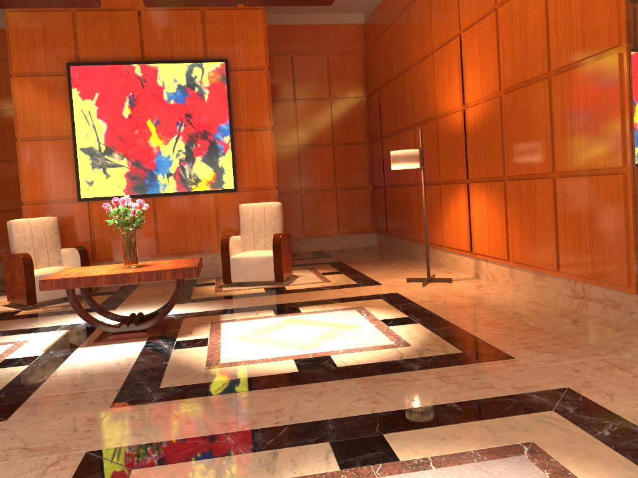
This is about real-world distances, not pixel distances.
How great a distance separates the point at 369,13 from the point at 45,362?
306 inches

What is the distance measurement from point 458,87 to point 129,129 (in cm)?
409

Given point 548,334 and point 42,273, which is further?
point 42,273

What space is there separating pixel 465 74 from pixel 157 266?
3724mm

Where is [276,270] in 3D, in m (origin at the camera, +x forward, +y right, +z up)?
(6.42, -0.49, -0.62)

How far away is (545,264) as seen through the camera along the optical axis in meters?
4.64

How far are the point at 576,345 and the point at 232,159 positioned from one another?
4.97 m

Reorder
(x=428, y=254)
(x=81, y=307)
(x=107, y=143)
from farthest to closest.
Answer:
(x=107, y=143) → (x=428, y=254) → (x=81, y=307)

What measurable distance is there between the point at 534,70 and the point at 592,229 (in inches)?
57.5

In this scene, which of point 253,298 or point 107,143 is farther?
point 107,143

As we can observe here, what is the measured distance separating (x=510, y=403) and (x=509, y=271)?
2.90m

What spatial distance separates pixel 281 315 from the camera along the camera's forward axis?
15.9 feet

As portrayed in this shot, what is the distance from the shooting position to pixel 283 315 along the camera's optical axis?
4832 millimetres

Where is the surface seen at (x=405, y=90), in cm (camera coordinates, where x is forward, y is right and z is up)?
(781, 122, 179)

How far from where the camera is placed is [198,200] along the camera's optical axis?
23.9 feet

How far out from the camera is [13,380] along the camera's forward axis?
3.46 m

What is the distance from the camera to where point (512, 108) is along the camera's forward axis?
499 centimetres

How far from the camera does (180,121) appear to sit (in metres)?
7.15

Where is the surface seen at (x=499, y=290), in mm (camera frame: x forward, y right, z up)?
(5278, 1725, -709)

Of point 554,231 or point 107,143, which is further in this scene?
point 107,143

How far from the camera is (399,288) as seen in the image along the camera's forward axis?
574 cm

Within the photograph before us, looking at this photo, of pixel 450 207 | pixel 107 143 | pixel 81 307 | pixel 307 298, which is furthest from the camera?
pixel 107 143

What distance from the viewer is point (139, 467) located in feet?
7.29
